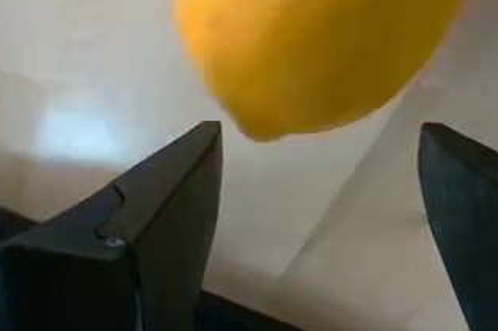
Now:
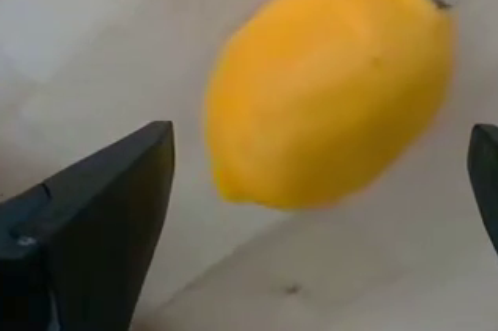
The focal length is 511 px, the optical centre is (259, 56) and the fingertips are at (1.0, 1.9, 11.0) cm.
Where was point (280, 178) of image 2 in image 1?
[284, 88]
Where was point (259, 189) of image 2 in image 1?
[268, 113]
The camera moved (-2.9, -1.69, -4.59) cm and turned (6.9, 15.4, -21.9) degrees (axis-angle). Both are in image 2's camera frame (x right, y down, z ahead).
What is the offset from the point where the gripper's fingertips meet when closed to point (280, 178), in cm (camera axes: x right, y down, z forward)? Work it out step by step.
In image 1: (284, 88)
Lens distortion: small
Without the rotation = (284, 88) rotated by (-6.9, -15.4, 21.9) degrees = (121, 132)
Shift in x = 121 - 280 = -159 px
Pixels from centre = 121 - 259 = -138 px
Depth = (focal length · move right - pixels from centre · move ahead) / shift = (511 · (-2.9) - (-138) · (-4.59)) / (-159) = (-1481.9 - 633.42) / (-159) = -2115.32 / (-159) = 13.3 cm
Right of the camera = (x - centre x) · depth / focal length = (280 - 259) · 13.3 / 511 = 0.5 cm
Down from the camera = (y - centre y) · depth / focal length = (178 - 56) · 13.3 / 511 = 3.2 cm
From the fingertips = (right, down, depth) - fingertips = (0.5, 3.2, 13.3) - (1.0, 1.9, 11.0) = (-0.5, 1.3, 2.3) cm
Would the fingertips close on that exact spot? no
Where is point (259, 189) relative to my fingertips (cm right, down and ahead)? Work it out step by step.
In image 1: (268, 113)
Lens distortion: small
Without the rotation = (268, 113) rotated by (-6.9, -15.4, 21.9) degrees = (94, 151)
Shift in x = 94 - 259 = -165 px
Pixels from centre = 94 - 259 = -165 px
Depth = (focal length · move right - pixels from centre · move ahead) / shift = (511 · (-2.9) - (-165) · (-4.59)) / (-165) = (-1481.9 - 757.35) / (-165) = -2239.25 / (-165) = 13.6 cm
Right of the camera = (x - centre x) · depth / focal length = (259 - 259) · 13.6 / 511 = 0.0 cm
Down from the camera = (y - centre y) · depth / focal length = (189 - 56) · 13.6 / 511 = 3.5 cm
From the fingertips = (right, down, depth) - fingertips = (0.0, 3.5, 13.6) - (1.0, 1.9, 11.0) = (-1.0, 1.6, 2.6) cm
Would the fingertips close on that exact spot? no
